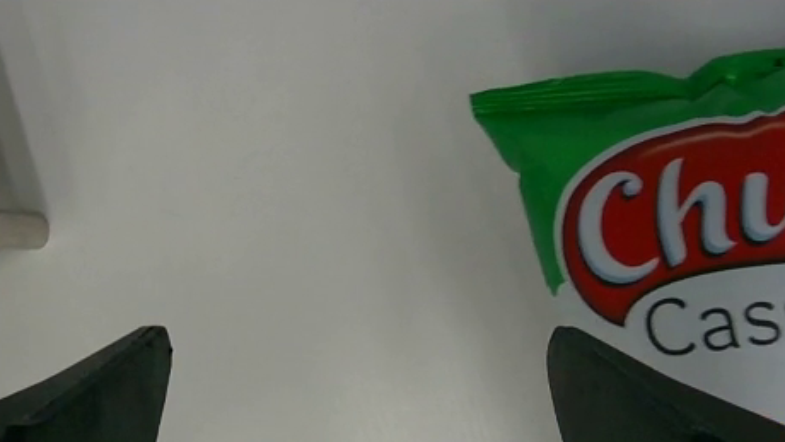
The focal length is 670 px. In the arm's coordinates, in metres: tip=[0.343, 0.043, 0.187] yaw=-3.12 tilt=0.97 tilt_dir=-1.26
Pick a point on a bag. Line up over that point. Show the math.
Bag: pixel (732, 248)
Going straight down, the gripper lands at: (506, 310)
Offset right in the image ≈ 0.087 m
Offset up in the image ≈ 0.023 m
Image right, in the arm's axes = (cos(yaw), sin(yaw)) = (cos(-3.12), sin(-3.12)) = (-1.000, -0.022)
Image up, in the arm's axes = (-sin(yaw), cos(yaw)) = (0.022, -1.000)
Move = offset right × image right + offset up × image up = 0.087 × (-1.000, -0.022) + 0.023 × (0.022, -1.000) = (-0.086, -0.025) m
Goal = tip + move = (0.343, 0.043) + (-0.086, -0.025) = (0.257, 0.018) m
Length of the move = √((-0.086)² + (-0.025)²) = 0.090 m
Lined up before moving (within 0.02 m)? 0.090 ≥ 0.02, so no
